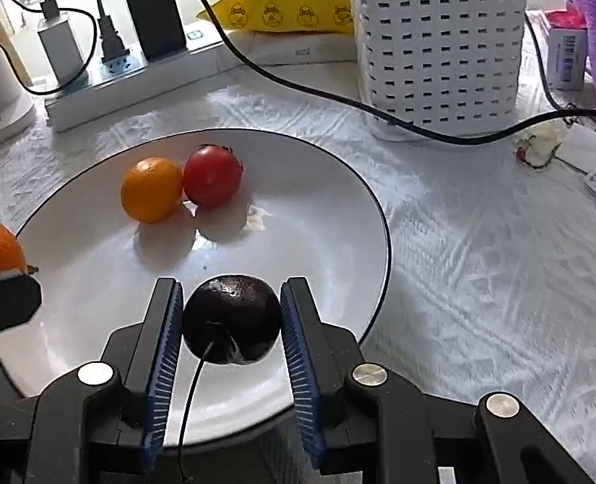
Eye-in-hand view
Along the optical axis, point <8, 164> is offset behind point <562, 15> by 5.4 cm.
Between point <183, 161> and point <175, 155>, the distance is 0.6 cm.
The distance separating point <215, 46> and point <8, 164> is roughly 20.0 cm.
